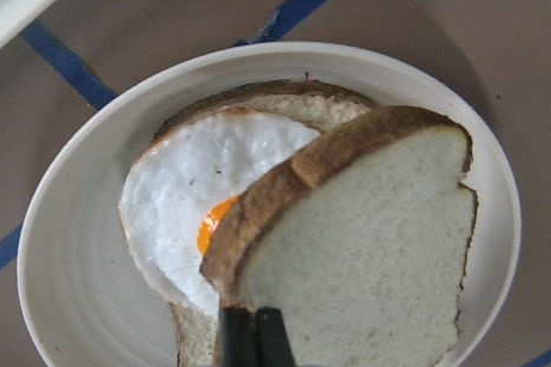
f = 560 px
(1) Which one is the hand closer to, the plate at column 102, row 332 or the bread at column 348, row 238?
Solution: bread
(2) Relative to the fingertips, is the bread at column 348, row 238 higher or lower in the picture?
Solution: higher
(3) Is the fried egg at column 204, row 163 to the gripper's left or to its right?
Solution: left
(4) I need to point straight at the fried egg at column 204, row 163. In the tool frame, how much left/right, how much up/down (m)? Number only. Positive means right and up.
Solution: [-0.013, 0.046]
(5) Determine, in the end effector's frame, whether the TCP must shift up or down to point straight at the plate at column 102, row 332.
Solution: down
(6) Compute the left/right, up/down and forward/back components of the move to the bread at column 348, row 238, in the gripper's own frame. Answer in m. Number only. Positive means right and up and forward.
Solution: [0.031, 0.027, 0.013]
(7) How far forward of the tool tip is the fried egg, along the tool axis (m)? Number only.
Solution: 0.040
